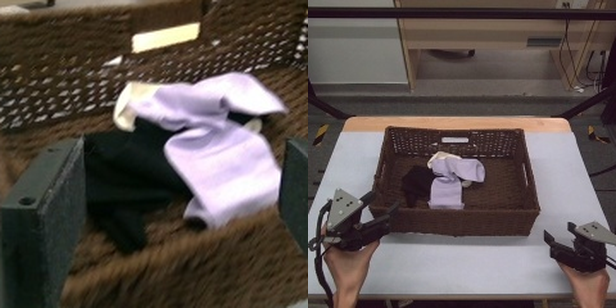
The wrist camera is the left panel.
point (136,170) camera range: 29.5 cm
which farther point (278,40) vs the black sock at (129,183): point (278,40)
point (86,305) z-depth: 13.9 cm
camera-to-point (36,296) distance: 7.4 cm
distance from camera to point (272,211): 15.8 cm
point (202,257) depth: 15.2 cm
3D dist the black sock at (129,183) to point (272,211): 15.5 cm
viewer distance to point (194,33): 39.6 cm
